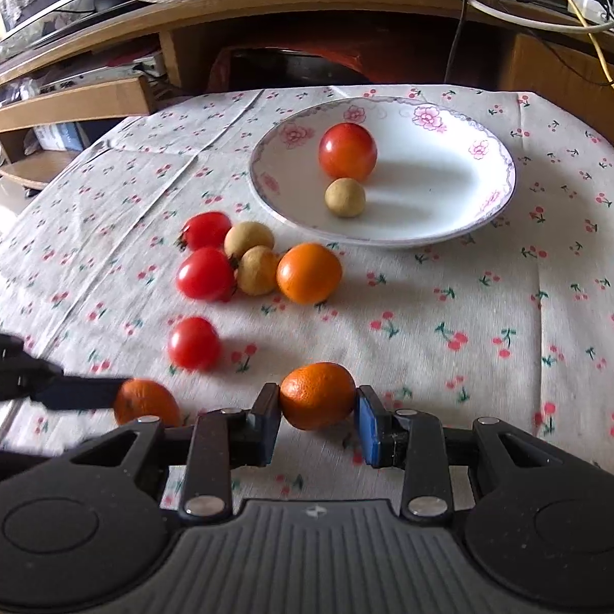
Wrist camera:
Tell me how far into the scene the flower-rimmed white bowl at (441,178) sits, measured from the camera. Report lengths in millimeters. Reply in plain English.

The flower-rimmed white bowl at (441,178) is at a depth of 255 millimeters.

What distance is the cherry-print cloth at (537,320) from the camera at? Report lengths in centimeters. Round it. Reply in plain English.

The distance between the lens and the cherry-print cloth at (537,320) is 19 centimeters.

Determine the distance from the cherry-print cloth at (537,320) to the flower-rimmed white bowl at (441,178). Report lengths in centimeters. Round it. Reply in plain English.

Measured point to point, the cherry-print cloth at (537,320) and the flower-rimmed white bowl at (441,178) are 13 centimeters apart.

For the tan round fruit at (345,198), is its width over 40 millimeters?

no

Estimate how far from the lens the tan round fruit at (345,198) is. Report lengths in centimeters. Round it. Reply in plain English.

The tan round fruit at (345,198) is at a depth of 22 centimeters.

